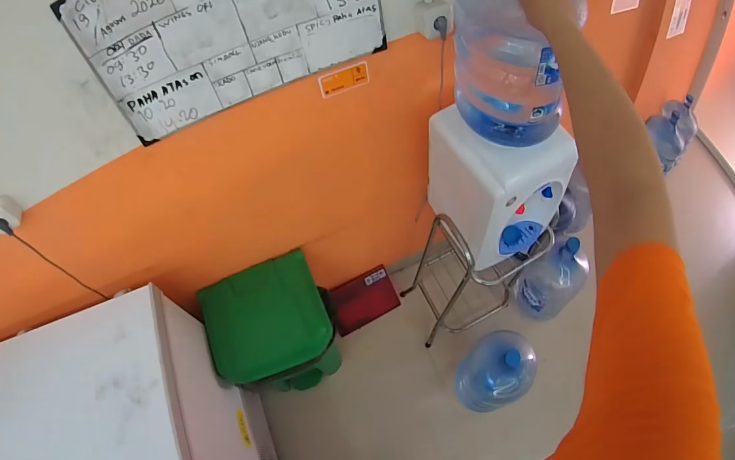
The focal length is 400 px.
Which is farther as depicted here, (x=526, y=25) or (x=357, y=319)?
(x=357, y=319)

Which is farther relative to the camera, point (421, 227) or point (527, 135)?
point (421, 227)

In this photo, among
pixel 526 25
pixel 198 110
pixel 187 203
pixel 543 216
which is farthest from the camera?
pixel 543 216

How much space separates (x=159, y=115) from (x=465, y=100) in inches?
26.51

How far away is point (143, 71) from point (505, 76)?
2.268 feet

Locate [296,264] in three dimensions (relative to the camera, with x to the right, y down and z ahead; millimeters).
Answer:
(-234, 117, 1318)

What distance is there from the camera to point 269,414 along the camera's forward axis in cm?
151.7

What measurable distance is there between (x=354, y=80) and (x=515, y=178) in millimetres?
436

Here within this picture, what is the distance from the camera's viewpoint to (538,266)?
1423 mm

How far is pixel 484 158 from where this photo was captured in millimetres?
879

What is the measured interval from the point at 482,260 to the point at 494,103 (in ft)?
1.592

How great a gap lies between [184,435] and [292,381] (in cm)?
75.0

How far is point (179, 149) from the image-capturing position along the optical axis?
83.1 cm

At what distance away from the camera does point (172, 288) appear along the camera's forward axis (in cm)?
115.0

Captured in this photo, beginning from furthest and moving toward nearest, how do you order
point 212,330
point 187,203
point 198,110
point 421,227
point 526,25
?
point 421,227
point 212,330
point 187,203
point 198,110
point 526,25

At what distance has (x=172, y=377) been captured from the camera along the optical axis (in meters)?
0.850

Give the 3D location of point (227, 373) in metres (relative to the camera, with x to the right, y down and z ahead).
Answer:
(-0.438, 0.479, 1.198)

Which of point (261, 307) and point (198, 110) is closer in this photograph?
point (198, 110)

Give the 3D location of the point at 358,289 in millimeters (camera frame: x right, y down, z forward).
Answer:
(-35, 255, 1711)

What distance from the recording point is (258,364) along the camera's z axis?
1189 millimetres

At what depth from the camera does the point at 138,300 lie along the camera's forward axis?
0.924 m

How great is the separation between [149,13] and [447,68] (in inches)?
26.24

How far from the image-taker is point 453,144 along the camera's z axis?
94.3 cm
